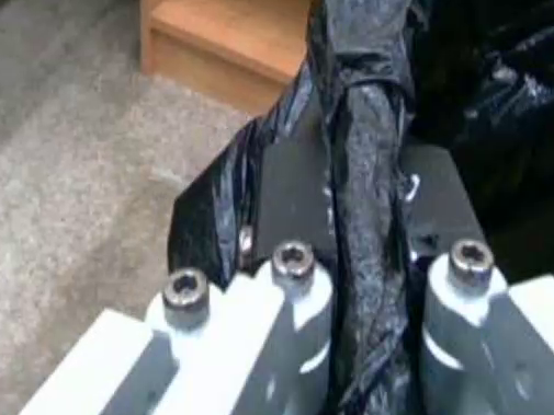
How far away from the viewer does the spot at x=43, y=187 sit?

The range from the camera to the spot at x=43, y=187 is 56.1 cm.

How much greater is the camera distance to the spot at x=176, y=58 than to the spot at x=433, y=249?

The spot at x=176, y=58 sits deeper in the scene than the spot at x=433, y=249, by 59.3 cm.

I want to know how far the spot at x=436, y=358 is from the spot at x=98, y=266.

Measured in 3D, the distance from the spot at x=436, y=358 to the spot at x=98, y=266 is 46.8 cm.

closer to camera: the spot at x=72, y=36 or the spot at x=98, y=266?

Looking at the spot at x=72, y=36 and the spot at x=98, y=266, what sits nearer the lens is the spot at x=98, y=266.

